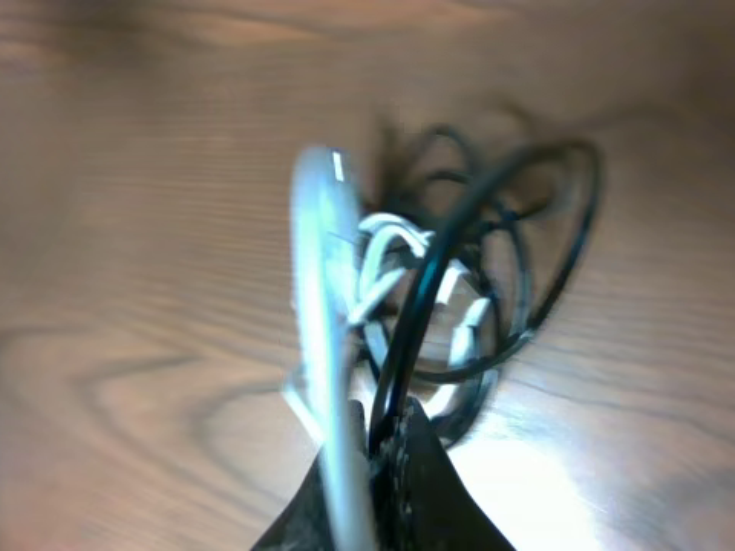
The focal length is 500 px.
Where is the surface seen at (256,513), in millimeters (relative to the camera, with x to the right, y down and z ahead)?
(-62, 132, 276)

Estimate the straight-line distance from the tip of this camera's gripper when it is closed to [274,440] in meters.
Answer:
0.19

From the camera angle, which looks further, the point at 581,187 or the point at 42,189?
the point at 42,189

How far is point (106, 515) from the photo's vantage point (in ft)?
1.06

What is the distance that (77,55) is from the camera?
326mm

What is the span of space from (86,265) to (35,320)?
0.212 ft

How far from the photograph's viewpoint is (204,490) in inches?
11.42

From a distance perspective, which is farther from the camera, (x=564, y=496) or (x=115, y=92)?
(x=115, y=92)

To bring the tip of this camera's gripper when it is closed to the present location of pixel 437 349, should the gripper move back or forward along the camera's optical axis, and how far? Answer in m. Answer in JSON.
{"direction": "forward", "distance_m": 0.138}

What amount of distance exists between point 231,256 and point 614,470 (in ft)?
0.70

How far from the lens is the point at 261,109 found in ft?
0.88

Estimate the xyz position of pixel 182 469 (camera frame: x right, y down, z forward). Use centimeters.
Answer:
(-11.0, 11.6, 29.7)

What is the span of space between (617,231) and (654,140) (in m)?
0.04

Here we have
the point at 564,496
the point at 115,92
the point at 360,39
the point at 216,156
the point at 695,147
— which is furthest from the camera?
the point at 115,92

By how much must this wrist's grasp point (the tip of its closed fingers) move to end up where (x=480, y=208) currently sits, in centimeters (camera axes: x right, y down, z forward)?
(4.8, -6.3, 11.9)

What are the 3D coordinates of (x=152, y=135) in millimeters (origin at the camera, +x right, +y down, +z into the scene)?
(-131, -85, 301)

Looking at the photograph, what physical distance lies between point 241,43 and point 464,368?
211 mm

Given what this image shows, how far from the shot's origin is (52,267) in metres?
0.34

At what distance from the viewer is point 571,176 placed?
209 mm

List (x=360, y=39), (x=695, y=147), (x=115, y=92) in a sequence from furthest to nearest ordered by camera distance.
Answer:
(x=115, y=92), (x=360, y=39), (x=695, y=147)

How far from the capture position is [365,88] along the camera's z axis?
24.5 cm

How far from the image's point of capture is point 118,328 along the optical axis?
1.034 feet

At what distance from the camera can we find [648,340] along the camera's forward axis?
199 millimetres

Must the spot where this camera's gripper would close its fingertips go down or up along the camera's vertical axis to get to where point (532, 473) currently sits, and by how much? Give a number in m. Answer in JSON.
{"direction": "down", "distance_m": 0.053}

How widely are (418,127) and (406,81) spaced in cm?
2.3

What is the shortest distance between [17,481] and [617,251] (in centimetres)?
42.0
